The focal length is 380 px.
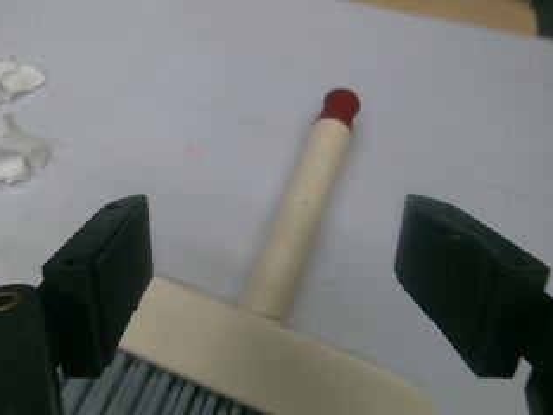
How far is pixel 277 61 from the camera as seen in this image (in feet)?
0.860

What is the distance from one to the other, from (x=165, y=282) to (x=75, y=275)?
11.3cm

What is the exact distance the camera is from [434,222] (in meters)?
0.087

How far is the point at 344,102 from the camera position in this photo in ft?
0.752

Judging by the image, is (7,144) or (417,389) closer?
(417,389)

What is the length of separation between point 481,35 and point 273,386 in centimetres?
29.4

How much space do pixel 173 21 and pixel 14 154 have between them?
15.0 centimetres

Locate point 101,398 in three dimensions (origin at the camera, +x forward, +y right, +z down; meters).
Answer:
(0.139, -0.068, 0.074)

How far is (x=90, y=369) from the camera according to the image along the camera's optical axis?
6.7cm

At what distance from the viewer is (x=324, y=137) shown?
0.217 meters

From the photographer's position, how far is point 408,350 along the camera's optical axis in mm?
172

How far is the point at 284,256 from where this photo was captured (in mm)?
183

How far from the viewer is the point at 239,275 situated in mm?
180

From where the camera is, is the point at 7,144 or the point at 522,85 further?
the point at 522,85

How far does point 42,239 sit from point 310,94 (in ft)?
0.589

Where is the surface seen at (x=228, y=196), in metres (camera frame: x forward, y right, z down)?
(0.202, -0.026, -0.006)

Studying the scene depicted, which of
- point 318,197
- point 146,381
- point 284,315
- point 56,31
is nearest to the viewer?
point 146,381

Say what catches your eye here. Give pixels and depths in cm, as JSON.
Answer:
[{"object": "brush handle", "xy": [303, 211], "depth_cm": 19.8}]
